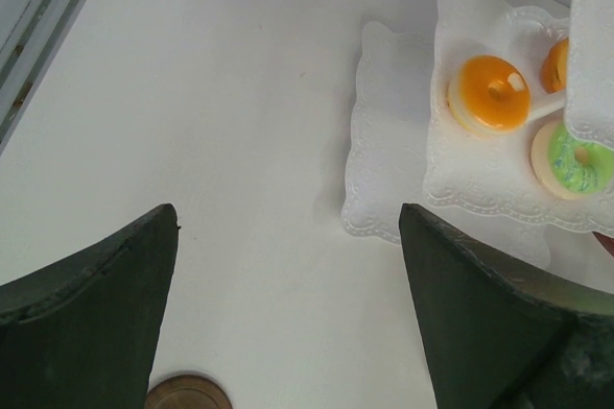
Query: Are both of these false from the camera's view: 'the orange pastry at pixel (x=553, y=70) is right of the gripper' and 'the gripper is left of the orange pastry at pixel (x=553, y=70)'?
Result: no
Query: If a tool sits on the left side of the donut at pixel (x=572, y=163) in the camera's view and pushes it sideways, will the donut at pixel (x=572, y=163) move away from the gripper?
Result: yes
